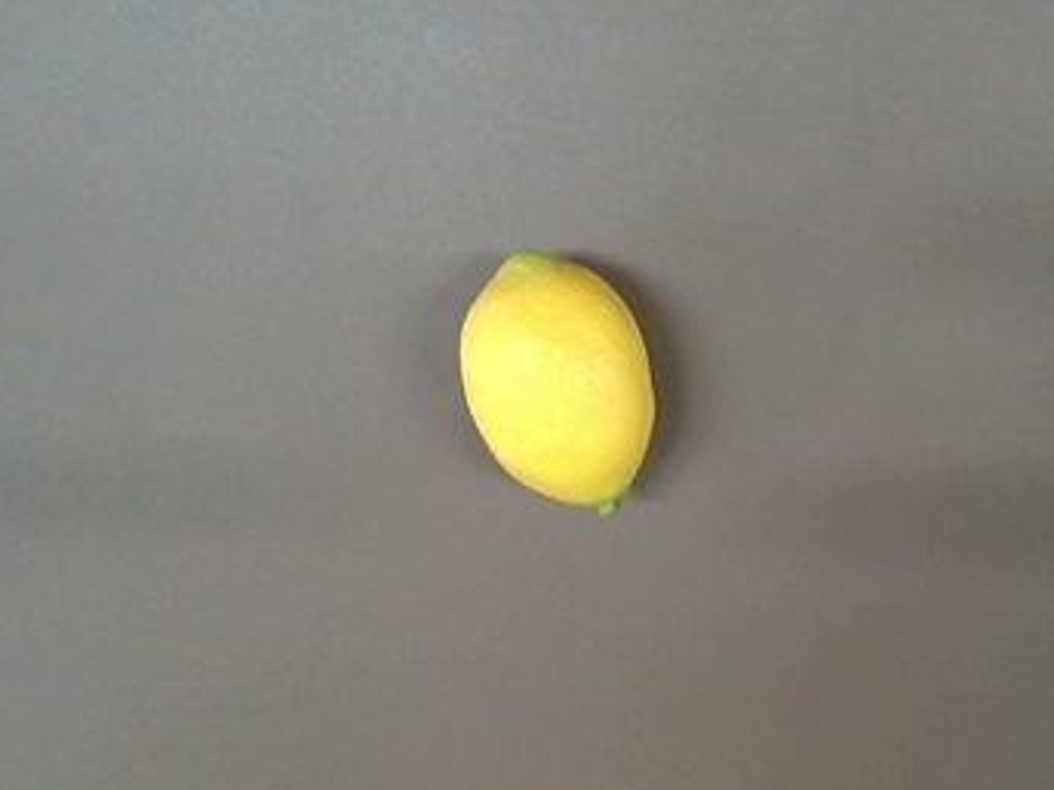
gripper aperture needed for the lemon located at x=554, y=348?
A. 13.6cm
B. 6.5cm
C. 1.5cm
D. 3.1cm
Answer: B
